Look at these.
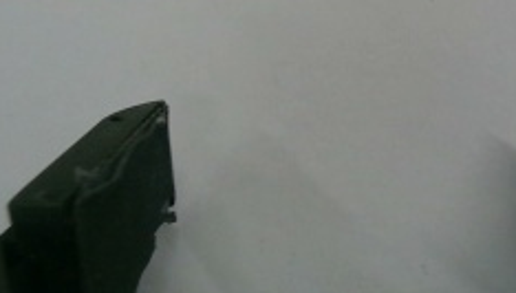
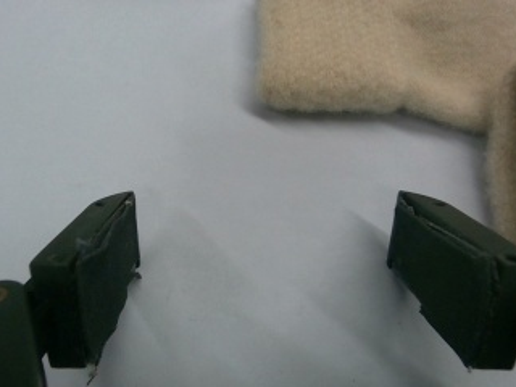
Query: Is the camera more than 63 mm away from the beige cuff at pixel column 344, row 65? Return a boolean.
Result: True
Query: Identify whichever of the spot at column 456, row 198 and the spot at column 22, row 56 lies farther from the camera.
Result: The spot at column 22, row 56
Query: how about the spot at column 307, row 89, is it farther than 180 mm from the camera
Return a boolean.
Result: False
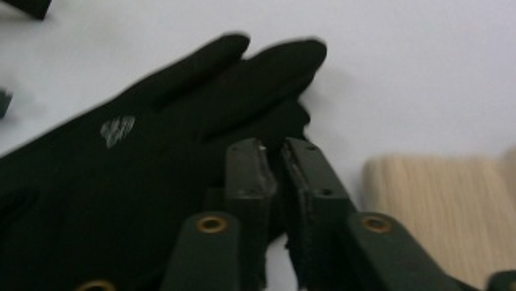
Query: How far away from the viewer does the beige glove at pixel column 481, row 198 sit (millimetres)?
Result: 132 mm
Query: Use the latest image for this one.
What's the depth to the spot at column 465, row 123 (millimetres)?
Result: 179 mm
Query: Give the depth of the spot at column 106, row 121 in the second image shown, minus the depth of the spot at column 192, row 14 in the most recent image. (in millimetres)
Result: -104 mm
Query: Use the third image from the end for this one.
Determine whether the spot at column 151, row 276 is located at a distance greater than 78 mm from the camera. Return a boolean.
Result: True
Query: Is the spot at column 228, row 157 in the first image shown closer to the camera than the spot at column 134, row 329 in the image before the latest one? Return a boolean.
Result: False
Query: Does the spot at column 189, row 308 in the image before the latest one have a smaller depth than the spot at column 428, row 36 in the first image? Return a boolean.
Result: True
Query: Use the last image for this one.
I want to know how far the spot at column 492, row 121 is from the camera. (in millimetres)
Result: 180 mm
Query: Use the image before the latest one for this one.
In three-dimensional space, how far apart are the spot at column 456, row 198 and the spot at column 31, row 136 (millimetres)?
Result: 150 mm
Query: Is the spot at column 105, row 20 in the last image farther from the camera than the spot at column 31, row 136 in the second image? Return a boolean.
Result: True
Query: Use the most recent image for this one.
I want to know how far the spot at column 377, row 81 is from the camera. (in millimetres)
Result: 196 mm
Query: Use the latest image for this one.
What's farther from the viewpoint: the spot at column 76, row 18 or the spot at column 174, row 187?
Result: The spot at column 76, row 18
